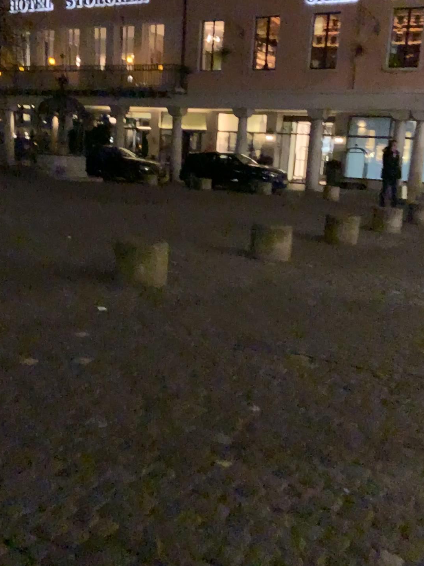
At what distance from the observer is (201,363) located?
382 centimetres

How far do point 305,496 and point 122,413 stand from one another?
1.03 meters

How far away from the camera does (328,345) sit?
4.28 meters

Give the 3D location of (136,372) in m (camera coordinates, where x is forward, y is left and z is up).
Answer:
(3.61, 0.43, -0.51)

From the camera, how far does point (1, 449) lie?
2.61m

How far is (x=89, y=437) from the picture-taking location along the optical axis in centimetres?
275

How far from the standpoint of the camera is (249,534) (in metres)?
2.11

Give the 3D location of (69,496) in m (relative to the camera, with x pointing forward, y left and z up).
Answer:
(2.28, 0.52, -0.77)

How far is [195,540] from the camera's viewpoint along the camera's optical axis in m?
2.06

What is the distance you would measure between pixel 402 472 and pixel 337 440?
340mm

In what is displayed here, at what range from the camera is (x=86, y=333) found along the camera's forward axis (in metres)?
4.30

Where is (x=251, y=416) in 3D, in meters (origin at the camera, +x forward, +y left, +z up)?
(3.05, -0.19, -0.65)

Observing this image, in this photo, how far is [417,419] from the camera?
3133 millimetres

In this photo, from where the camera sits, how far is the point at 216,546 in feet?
6.68
